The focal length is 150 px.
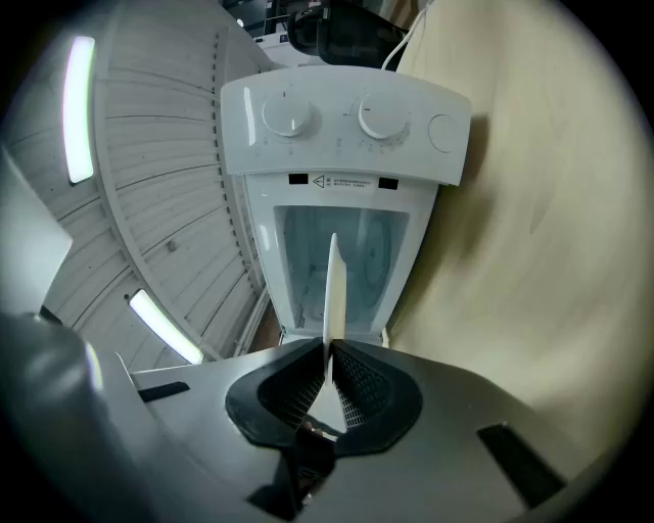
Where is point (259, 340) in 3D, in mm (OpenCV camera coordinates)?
(-1222, 1441, 2424)

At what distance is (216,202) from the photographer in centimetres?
205.1

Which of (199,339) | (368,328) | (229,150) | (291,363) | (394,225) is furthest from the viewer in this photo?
(199,339)

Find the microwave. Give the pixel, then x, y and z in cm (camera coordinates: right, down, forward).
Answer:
(347,124), at (1.8, -12.3, 11.4)

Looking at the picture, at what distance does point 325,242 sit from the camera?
1.648ft

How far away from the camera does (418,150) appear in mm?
122

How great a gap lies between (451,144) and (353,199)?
5.05 inches

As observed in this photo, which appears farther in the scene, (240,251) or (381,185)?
(240,251)

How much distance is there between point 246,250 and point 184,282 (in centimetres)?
134.7

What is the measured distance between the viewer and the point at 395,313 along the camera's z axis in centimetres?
32.6

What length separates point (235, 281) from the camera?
2601 millimetres

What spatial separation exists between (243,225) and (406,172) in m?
2.996

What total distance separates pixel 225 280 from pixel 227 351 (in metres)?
1.214

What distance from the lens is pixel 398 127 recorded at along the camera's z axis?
0.347 ft

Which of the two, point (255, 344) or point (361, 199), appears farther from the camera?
point (255, 344)

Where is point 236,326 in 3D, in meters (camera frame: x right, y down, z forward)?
(-1.672, 1.226, 2.459)

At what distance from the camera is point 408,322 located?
0.274 m

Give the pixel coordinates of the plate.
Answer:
(332, 287)

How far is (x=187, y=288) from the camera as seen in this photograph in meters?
1.562
